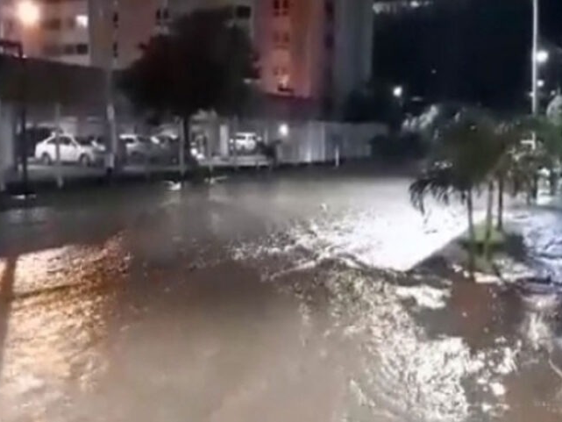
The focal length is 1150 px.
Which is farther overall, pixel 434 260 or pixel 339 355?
pixel 434 260

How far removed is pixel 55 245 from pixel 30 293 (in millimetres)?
5234

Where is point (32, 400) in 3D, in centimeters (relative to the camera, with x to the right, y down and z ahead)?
(-165, 126, 763)

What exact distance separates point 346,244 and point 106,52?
55.7 meters

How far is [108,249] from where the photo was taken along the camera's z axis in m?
17.2

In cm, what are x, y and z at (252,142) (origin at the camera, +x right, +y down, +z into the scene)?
(-154, -364, 6123)

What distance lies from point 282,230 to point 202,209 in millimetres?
6008

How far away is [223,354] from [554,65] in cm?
5366

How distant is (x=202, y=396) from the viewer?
7805mm

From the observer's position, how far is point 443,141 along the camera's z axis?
14.9m

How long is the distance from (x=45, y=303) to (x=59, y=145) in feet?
86.1

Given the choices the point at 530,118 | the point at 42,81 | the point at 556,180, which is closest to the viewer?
the point at 530,118

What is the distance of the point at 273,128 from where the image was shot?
2373 inches

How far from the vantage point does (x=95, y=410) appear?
7407mm

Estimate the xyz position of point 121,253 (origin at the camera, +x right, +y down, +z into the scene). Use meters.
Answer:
(-2.33, 0.61, 16.78)

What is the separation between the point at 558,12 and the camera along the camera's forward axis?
2041 inches

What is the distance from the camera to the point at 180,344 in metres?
9.73

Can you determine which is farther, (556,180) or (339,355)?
(556,180)

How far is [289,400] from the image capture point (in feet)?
25.5

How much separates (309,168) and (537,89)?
46.8 ft

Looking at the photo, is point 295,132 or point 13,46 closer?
point 13,46

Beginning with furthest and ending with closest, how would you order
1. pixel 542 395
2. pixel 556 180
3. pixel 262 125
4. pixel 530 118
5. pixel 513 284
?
pixel 262 125 > pixel 556 180 > pixel 530 118 > pixel 513 284 > pixel 542 395

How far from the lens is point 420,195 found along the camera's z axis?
597 inches
